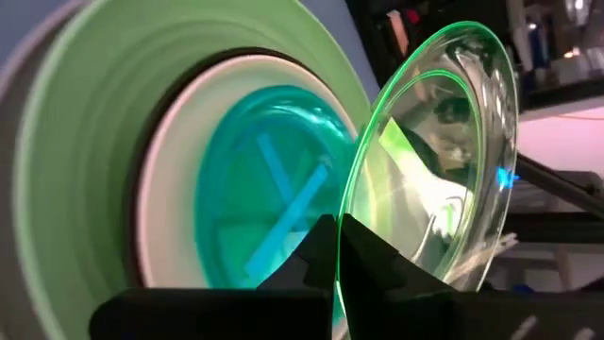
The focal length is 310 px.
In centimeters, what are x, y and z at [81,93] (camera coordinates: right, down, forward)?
(-8.2, -2.9, 11.1)

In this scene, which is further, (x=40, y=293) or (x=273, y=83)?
(x=273, y=83)

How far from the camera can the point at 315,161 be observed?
21.9 centimetres

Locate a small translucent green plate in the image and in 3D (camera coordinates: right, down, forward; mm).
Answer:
(444,161), at (78, -6, 170)

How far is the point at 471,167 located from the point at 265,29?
0.154 m

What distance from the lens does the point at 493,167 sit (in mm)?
194

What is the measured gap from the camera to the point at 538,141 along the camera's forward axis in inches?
97.48

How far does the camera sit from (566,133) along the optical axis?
93.63 inches

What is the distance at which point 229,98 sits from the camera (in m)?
0.159

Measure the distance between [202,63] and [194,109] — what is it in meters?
0.026

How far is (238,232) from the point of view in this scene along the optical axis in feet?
0.542

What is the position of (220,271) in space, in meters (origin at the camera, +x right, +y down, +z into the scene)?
(-0.042, 0.049, 0.152)

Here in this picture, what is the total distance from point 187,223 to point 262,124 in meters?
0.074

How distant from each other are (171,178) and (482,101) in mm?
177

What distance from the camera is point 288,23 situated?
8.08 inches

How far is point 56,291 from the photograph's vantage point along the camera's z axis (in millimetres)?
96

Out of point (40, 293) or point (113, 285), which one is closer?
point (40, 293)

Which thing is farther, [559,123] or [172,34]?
[559,123]
